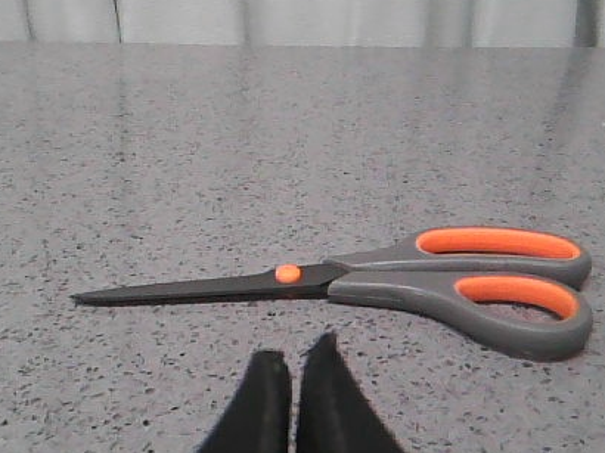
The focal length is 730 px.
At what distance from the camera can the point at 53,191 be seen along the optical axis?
35.6 centimetres

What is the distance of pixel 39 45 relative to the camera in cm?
58.5

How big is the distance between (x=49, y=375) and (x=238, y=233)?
0.11 meters

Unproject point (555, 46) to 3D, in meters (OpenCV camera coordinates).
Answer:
(0.222, -0.158, 0.638)

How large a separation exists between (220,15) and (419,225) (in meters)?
0.33

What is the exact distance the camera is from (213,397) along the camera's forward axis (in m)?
0.23

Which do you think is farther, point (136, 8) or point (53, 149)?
point (136, 8)

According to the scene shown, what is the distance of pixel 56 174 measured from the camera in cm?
37.2

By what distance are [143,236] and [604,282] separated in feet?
0.64

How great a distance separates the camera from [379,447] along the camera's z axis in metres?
0.09

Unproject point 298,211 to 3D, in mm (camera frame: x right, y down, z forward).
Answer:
(-2, -7, 344)

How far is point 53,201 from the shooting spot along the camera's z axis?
34.7 cm

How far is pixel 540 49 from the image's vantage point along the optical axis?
2.049 ft

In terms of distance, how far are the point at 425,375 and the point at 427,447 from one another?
0.03 metres

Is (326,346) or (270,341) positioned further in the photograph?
(270,341)

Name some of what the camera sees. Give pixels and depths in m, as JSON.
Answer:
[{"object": "scissors", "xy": [415, 285], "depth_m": 0.273}]

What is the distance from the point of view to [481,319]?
257 millimetres

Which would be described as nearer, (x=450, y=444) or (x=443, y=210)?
(x=450, y=444)
